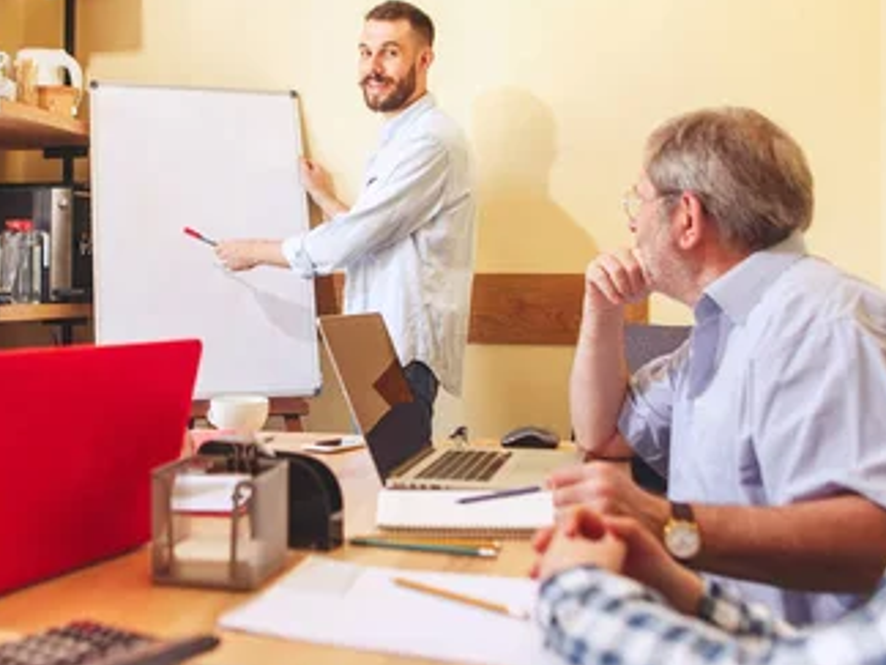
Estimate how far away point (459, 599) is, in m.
0.945
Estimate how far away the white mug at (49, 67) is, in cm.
318.0
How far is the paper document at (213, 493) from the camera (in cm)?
102.3
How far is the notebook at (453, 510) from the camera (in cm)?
126.1
